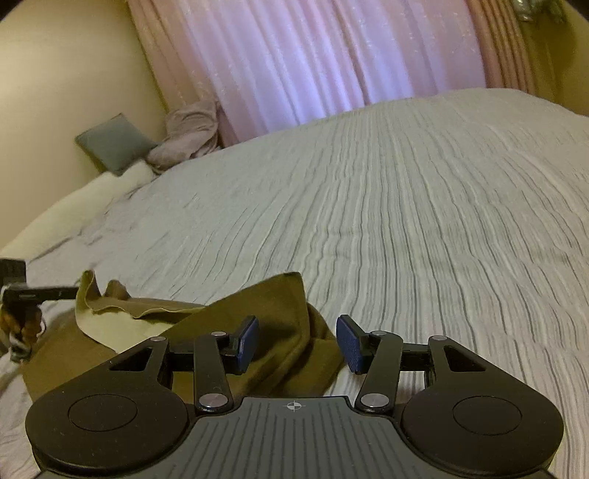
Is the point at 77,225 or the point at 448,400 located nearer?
the point at 448,400

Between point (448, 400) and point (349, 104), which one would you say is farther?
point (349, 104)

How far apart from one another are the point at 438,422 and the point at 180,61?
1.96 metres

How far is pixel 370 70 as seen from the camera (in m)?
1.21

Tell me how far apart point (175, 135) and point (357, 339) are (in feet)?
5.97

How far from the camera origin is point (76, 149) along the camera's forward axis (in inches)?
46.64

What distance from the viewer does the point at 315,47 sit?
1199mm

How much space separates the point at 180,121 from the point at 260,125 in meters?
0.53

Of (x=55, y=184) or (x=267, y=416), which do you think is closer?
(x=267, y=416)

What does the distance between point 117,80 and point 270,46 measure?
1.05 meters

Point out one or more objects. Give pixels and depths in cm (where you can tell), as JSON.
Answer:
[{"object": "grey cushion", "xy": [110, 144], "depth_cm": 120.6}, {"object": "garment", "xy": [280, 306]}]

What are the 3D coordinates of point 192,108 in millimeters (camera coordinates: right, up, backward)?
(-575, 898, -1491)

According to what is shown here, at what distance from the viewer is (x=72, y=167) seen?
118.3 centimetres

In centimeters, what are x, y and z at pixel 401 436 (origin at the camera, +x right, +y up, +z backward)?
(2.4, -3.8, -4.2)

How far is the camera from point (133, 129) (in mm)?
1312

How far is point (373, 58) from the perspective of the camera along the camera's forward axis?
3.806 feet

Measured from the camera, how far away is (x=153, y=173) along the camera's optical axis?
4.611 ft

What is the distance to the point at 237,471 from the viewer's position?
0.04 m
